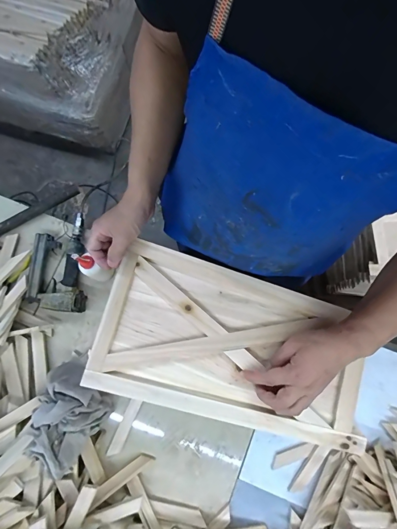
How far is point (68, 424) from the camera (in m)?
0.552
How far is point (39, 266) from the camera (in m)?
0.684
